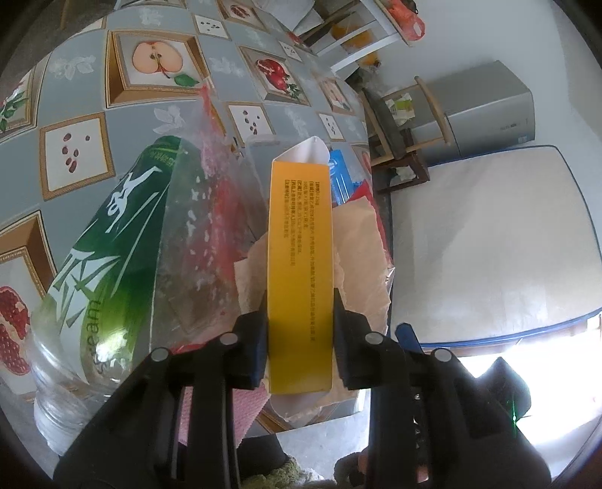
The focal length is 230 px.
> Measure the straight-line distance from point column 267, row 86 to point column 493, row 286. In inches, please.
about 64.0 in
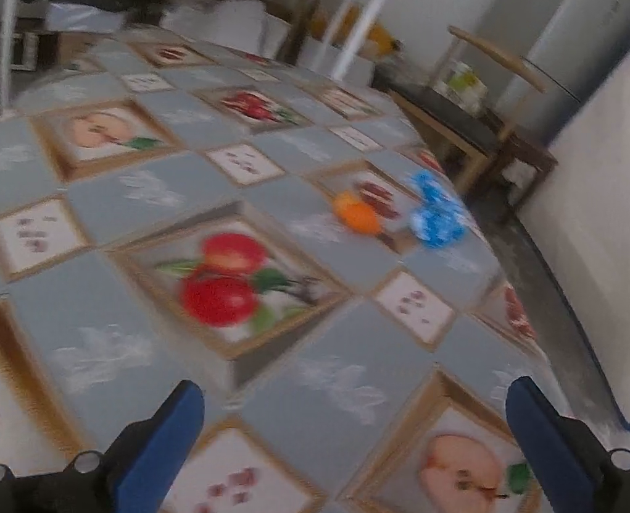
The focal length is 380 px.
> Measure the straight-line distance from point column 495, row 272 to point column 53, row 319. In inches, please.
about 16.0 in
